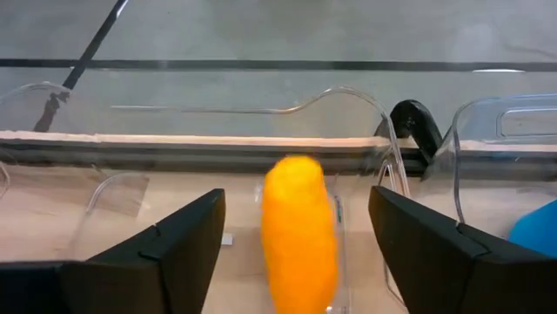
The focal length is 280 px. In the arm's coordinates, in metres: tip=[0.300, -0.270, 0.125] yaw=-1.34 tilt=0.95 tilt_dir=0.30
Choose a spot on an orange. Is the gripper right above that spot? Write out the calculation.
Orange: at (298, 239)
Where the gripper would land: (305, 258)
Offset right in the picture: about -0.004 m
Offset up in the picture: about 0.011 m
Picture right, in the arm's axes = (cos(yaw), sin(yaw)) = (cos(-1.34), sin(-1.34)) = (0.229, -0.973)
Picture up, in the arm's axes = (-sin(yaw), cos(yaw)) = (0.973, 0.229)
Move = offset right * picture right + offset up * picture up = -0.004 * (0.229, -0.973) + 0.011 * (0.973, 0.229) = (0.010, 0.006) m
New position = tip + move = (0.300, -0.270) + (0.010, 0.006) = (0.310, -0.264) m
Distance to move = sqrt(0.010^2 + 0.006^2) = 0.012 m
Lined up (within 0.02 m)? 0.012 < 0.02, so yes
